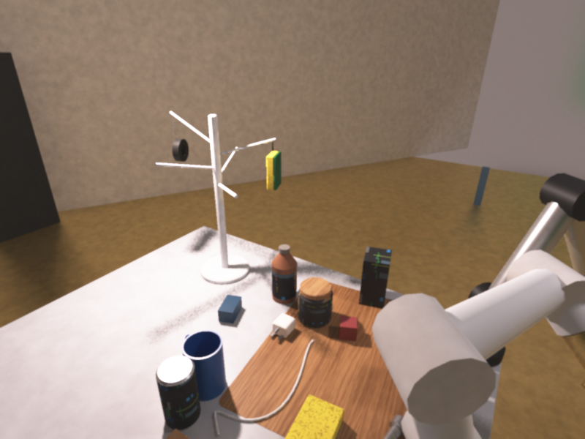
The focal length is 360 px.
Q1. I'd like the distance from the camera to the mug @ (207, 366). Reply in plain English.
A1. The camera is 26.7 in from the mug @ (207, 366).

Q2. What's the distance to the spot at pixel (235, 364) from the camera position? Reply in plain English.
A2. The spot at pixel (235, 364) sits about 31.5 in away.

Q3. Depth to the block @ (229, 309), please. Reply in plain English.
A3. Estimated at 36.0 in.

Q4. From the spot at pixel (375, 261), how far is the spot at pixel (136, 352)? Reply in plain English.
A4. They're about 24.2 in apart.

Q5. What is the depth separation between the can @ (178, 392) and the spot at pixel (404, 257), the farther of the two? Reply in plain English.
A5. It's 78.1 in farther away.

